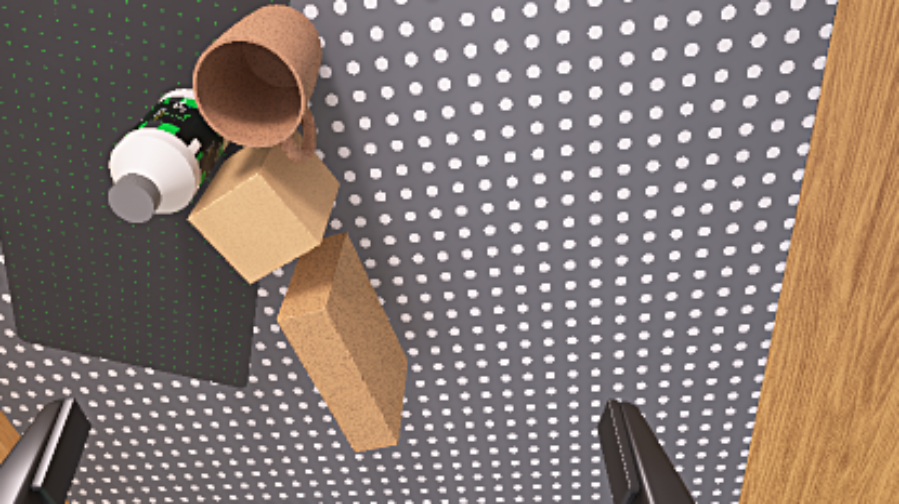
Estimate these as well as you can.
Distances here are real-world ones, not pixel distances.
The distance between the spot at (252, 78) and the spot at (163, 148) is 3.6 in.
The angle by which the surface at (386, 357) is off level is 90°.
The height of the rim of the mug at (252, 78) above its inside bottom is 3.5 in.
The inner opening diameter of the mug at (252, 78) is 2.6 in.
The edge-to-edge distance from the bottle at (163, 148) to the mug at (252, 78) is 1.4 in.
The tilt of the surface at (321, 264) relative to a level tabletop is 90°.
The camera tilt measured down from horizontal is 57°.
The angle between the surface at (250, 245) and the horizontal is 0°.
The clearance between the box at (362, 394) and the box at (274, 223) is 1.2 in.
